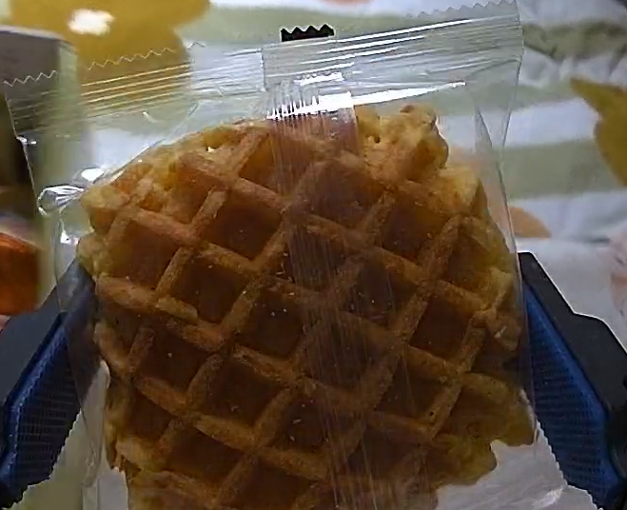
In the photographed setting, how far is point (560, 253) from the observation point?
37.1 cm

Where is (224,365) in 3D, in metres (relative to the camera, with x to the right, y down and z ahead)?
(-0.015, 0.019, 0.097)

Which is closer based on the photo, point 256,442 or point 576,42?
point 256,442

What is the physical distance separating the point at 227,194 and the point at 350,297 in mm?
28

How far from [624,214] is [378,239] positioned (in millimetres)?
550

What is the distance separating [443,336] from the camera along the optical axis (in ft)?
0.329

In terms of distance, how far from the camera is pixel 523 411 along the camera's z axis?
103 millimetres

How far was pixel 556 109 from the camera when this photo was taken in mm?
627

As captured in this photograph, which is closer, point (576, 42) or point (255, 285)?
point (255, 285)

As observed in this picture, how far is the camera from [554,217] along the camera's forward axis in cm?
53.9

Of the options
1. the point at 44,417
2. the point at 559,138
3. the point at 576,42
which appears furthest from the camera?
the point at 576,42

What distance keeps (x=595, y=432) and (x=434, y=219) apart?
0.046m

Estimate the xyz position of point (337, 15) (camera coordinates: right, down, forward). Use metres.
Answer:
(0.030, -0.294, 0.679)

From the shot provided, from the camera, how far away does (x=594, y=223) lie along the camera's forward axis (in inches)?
21.40

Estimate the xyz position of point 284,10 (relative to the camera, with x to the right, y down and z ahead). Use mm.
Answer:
(-35, -296, 669)

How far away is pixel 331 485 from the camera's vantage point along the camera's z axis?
0.316 ft

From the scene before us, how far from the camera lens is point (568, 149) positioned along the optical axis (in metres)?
0.592

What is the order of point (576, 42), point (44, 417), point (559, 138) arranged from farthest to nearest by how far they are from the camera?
point (576, 42), point (559, 138), point (44, 417)

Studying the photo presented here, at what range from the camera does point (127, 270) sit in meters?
0.101

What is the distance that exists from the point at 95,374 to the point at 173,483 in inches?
0.96

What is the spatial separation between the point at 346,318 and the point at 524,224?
1.545 feet

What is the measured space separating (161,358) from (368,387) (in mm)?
35
